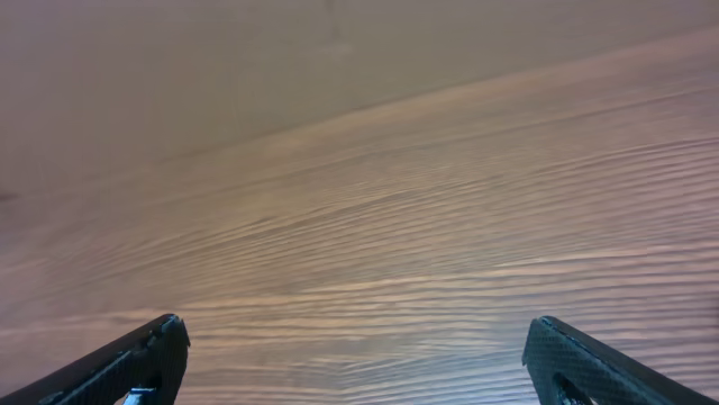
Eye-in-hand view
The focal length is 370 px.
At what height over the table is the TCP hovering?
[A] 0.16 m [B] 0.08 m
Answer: [A] 0.16 m
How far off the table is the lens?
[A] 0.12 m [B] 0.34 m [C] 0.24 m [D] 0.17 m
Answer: [C] 0.24 m
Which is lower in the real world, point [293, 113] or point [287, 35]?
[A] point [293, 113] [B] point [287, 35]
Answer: [A] point [293, 113]
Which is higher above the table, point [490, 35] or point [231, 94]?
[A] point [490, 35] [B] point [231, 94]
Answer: [B] point [231, 94]
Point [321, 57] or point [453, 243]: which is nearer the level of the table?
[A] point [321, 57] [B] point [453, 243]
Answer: [B] point [453, 243]
